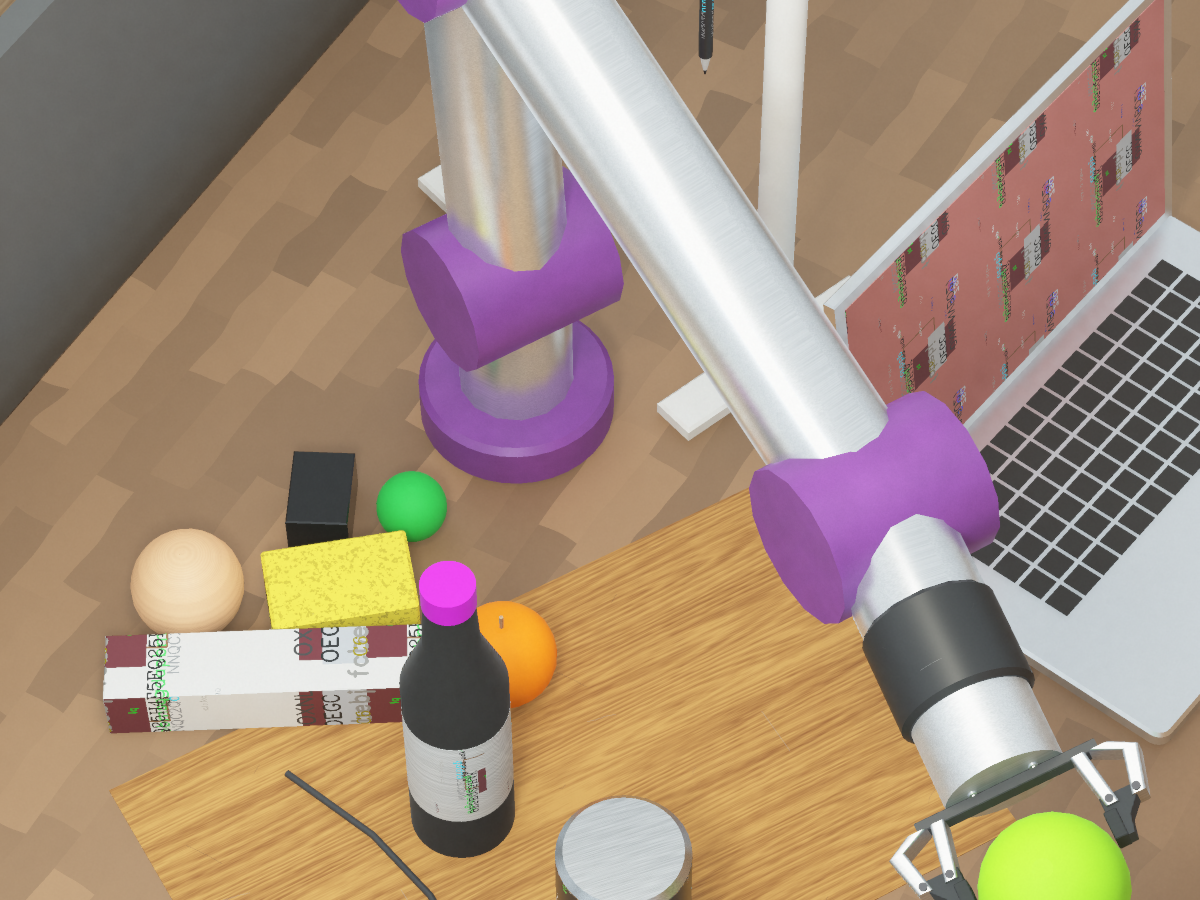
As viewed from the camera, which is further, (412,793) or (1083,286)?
(1083,286)

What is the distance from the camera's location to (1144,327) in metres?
2.34

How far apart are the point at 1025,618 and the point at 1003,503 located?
8.4 centimetres

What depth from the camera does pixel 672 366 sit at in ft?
7.67

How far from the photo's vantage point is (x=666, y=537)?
7.405ft

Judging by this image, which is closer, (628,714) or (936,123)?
(628,714)

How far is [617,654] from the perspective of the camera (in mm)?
2206

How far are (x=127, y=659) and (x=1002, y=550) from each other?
1.722ft

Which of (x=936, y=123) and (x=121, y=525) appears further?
(x=936, y=123)

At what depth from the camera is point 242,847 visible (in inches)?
83.80

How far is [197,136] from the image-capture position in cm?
249.4

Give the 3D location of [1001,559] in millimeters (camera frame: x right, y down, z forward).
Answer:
(241, 66, 2231)

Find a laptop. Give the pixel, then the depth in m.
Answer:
(1068, 368), 2.317 m

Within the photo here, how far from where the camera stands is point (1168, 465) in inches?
89.44

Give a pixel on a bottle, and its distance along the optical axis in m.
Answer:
(456, 722), 2.011 m

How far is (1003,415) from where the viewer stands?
2297 millimetres

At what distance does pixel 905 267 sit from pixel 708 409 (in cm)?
21.4

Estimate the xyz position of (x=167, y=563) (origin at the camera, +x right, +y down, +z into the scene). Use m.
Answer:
(-0.252, 0.066, 2.169)

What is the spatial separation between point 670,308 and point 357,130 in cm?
53.8
